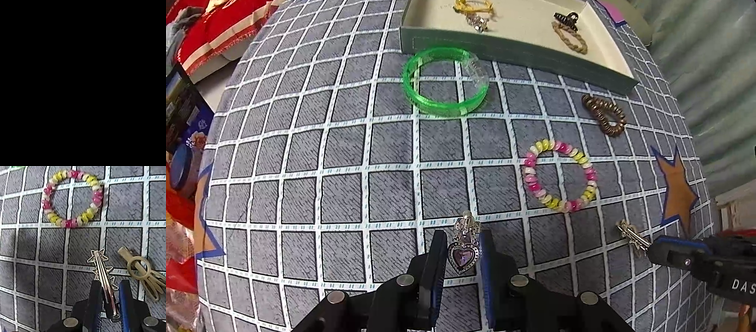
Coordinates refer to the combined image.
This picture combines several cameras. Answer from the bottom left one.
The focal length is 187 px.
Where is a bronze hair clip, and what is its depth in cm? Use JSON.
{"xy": [145, 273], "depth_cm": 15.4}
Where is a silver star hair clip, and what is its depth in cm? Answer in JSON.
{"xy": [103, 275], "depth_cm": 13.2}
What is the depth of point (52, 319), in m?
0.187
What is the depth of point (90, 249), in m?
0.177
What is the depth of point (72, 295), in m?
0.180
